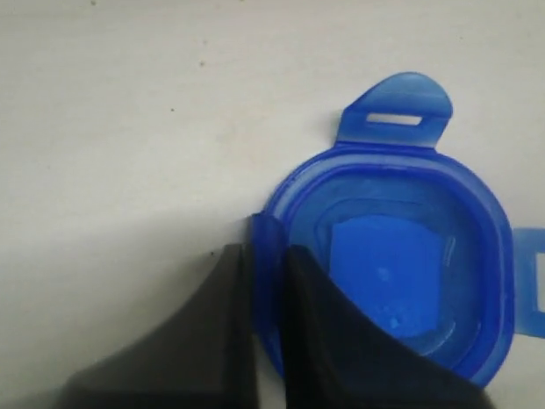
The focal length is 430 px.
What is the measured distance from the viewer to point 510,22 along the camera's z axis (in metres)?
0.156

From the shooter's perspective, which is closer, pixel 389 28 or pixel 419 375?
pixel 419 375

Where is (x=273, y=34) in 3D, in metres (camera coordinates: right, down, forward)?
(0.000, -0.058, 0.145)

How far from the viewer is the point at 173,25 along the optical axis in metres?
0.141

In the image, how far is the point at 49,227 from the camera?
129 mm

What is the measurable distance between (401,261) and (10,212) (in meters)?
0.121

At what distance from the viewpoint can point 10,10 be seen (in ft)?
0.441

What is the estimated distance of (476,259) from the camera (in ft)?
0.475

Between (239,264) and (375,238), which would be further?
(375,238)

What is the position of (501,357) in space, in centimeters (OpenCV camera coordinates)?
(7.2, 4.8, 14.0)

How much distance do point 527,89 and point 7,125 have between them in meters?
0.174

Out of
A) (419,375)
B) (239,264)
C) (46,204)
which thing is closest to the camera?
(419,375)

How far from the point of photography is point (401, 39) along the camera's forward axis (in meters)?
0.150

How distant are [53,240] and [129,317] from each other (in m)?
0.032

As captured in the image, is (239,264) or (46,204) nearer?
(239,264)

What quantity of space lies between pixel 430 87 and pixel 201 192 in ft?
0.269

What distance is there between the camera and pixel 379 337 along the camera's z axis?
0.076 metres

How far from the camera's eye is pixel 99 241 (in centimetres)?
13.1

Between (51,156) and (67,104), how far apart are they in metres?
0.017

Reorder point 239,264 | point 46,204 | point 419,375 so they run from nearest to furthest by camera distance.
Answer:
point 419,375, point 239,264, point 46,204

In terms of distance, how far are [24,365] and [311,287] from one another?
0.288ft

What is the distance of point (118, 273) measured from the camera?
131 mm

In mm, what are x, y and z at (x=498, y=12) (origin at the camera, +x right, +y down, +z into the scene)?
(83, -70, 156)
